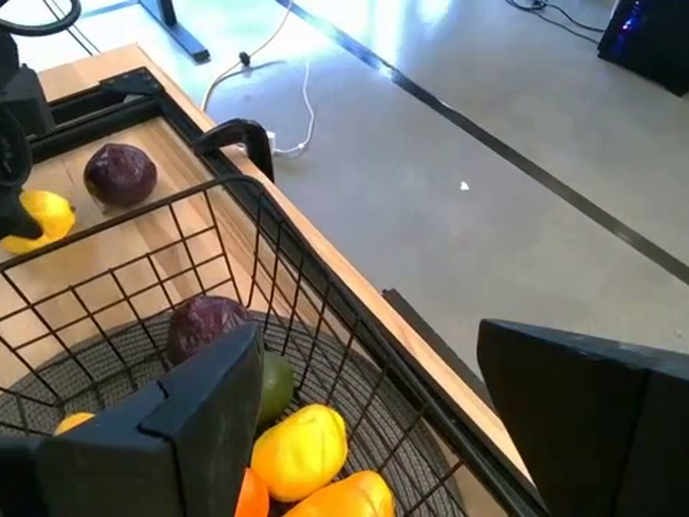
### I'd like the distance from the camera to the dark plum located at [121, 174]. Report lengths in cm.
Roughly 43.4 centimeters

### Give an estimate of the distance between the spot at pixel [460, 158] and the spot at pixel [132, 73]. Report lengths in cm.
Roughly 152.4 centimeters

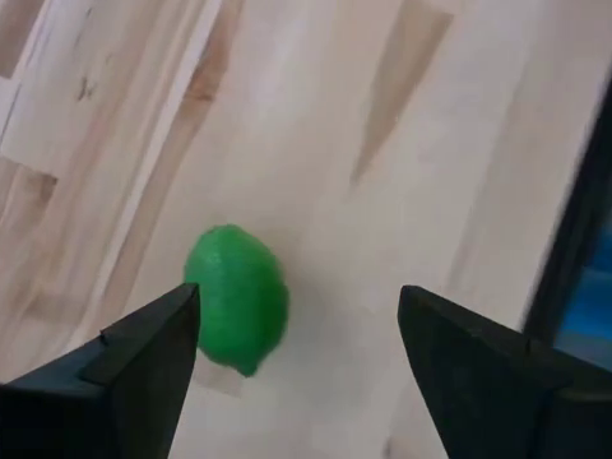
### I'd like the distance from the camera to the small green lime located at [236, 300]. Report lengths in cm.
Roughly 16.8 centimeters

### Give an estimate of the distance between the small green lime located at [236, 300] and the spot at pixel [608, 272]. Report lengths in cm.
Roughly 23.2 centimeters

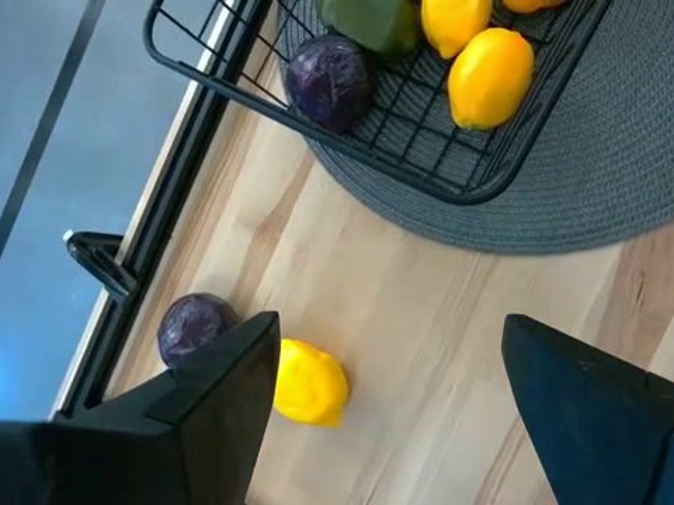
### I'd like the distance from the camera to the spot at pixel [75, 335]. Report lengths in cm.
Roughly 155.9 centimeters

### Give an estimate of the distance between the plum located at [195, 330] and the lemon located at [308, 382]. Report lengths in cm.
Roughly 8.9 centimeters

